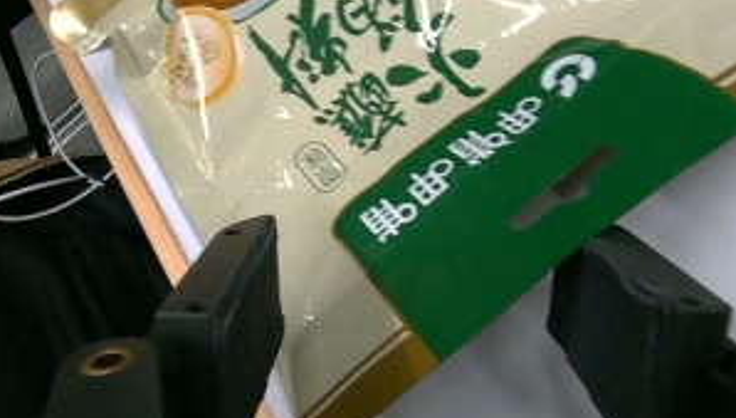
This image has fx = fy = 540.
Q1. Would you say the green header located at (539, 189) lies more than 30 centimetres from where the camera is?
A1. no

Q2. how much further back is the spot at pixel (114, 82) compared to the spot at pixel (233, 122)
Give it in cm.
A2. Estimated 3.0 centimetres.

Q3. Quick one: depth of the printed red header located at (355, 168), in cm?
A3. I can't see the printed red header here.

